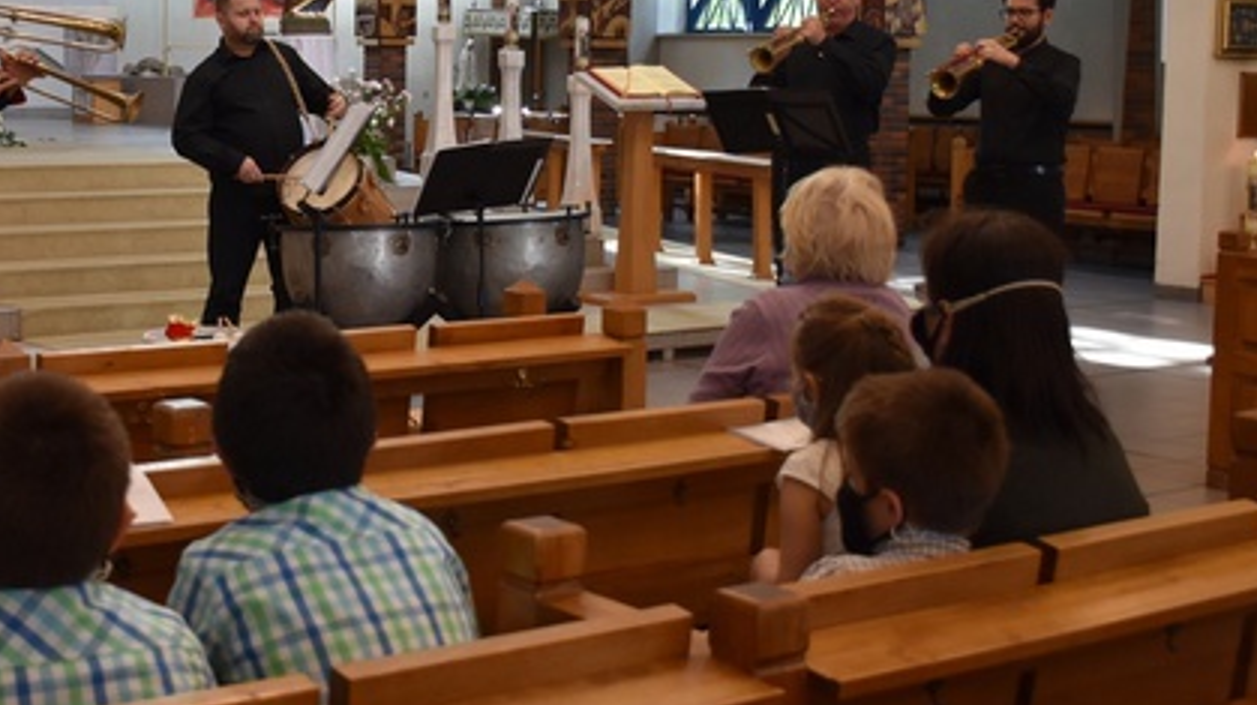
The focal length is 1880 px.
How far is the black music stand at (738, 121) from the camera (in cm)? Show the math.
Endpoints: (703, 94), (783, 148)
Physical size ≈ 35.6 cm
Size in the image = √((783 − 703)² + (148 − 94)²) = 97 px
Depth = focal length × physical size / size in the image = 1880 × 35.6 / 97 = 690.0 cm
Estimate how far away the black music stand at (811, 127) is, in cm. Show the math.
Endpoints: (771, 127), (845, 127)
Physical size ≈ 25.8 cm
Size in the image = 845 − 771 = 74 px
Depth = focal length × physical size / size in the image = 1880 × 25.8 / 74 = 655.5 cm
